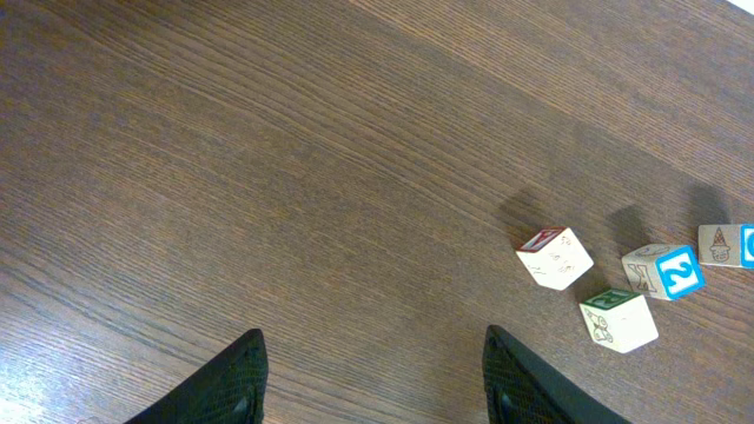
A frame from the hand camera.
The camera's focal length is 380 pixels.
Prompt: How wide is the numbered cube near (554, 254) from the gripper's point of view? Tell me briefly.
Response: About 0.037 m.

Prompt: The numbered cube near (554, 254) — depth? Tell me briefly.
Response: 0.249 m, roughly.

